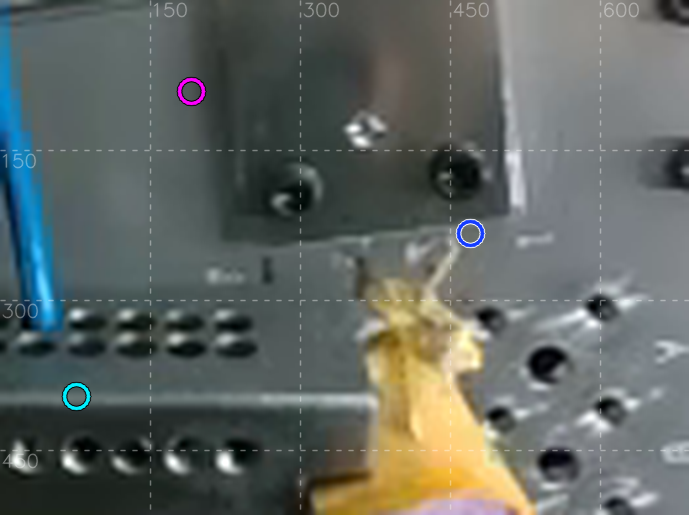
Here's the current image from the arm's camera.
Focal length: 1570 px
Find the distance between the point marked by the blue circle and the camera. 306 mm
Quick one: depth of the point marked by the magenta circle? 300 mm
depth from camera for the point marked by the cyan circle 115 mm
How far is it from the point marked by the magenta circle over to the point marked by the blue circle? 59 mm
